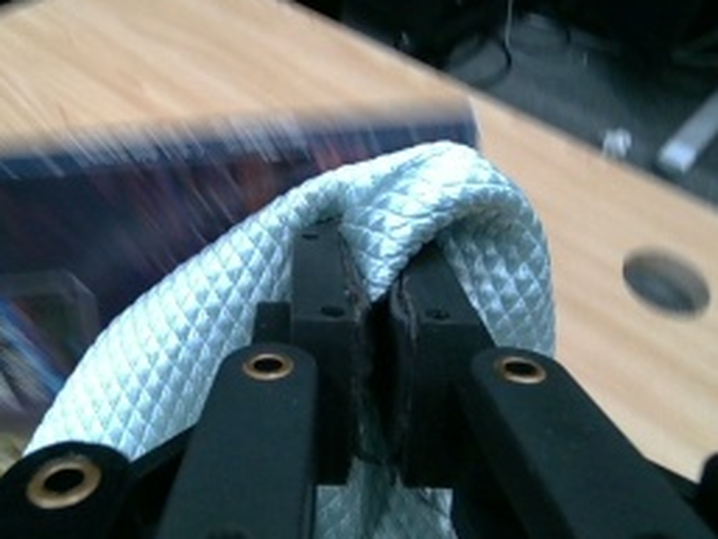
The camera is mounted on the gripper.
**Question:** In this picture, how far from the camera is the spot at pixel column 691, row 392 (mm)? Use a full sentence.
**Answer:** Seen from the camera, the spot at pixel column 691, row 392 lies at a depth of 327 mm.

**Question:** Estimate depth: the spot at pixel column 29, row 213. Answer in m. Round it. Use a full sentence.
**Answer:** The spot at pixel column 29, row 213 appears at a camera distance of 0.11 m.

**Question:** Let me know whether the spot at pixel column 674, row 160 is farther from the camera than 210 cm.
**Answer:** No

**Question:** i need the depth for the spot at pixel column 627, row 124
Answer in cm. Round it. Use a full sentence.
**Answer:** The camera is separated from the spot at pixel column 627, row 124 by 159 cm.

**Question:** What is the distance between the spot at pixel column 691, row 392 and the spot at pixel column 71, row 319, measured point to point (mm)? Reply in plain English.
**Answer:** Straight-line distance, the spot at pixel column 691, row 392 to the spot at pixel column 71, row 319: 313 mm.

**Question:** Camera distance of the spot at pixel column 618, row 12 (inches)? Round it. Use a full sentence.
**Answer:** The estimated depth of the spot at pixel column 618, row 12 from the camera is 67 in.

